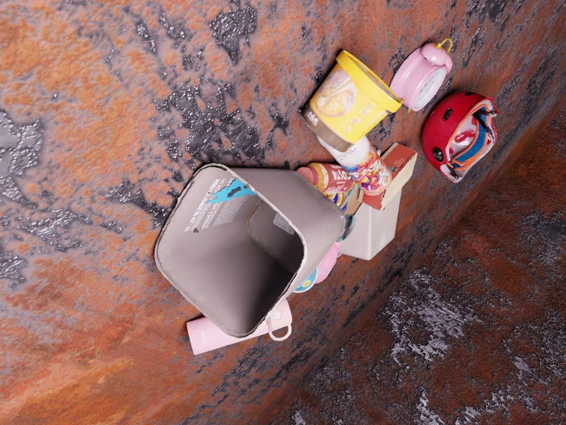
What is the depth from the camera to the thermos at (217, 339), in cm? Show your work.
Edge pixels: (189, 340), (292, 317)
Actual span parallel to the image plane ≈ 20.8 cm
Span in the image = sqrt((292 - 189)^2 + (340 - 317)^2) = 106 px
Focal length ≈ 540 px
Distance = focal length * actual span / span in the image = 540 * 20.8 / 106 = 106.0 cm
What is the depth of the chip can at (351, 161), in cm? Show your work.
Edge pixels: (318, 136), (371, 195)
Actual span parallel to the image plane ≈ 14.3 cm
Span in the image = sqrt((371 - 318)^2 + (195 - 136)^2) = 79 px
Distance = focal length * actual span / span in the image = 540 * 14.3 / 79 = 97.7 cm
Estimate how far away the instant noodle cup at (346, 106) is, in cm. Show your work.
Edge pixels: (375, 73), (319, 137)
Actual span parallel to the image plane ≈ 12.9 cm
Span in the image = sqrt((375 - 319)^2 + (137 - 73)^2) = 85 px
Distance = focal length * actual span / span in the image = 540 * 12.9 / 85 = 82.0 cm
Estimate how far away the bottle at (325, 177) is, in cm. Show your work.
Edge pixels: (296, 170), (353, 184)
Actual span parallel to the image plane ≈ 11.1 cm
Span in the image = sqrt((353 - 296)^2 + (184 - 170)^2) = 59 px
Distance = focal length * actual span / span in the image = 540 * 11.1 / 59 = 101.6 cm
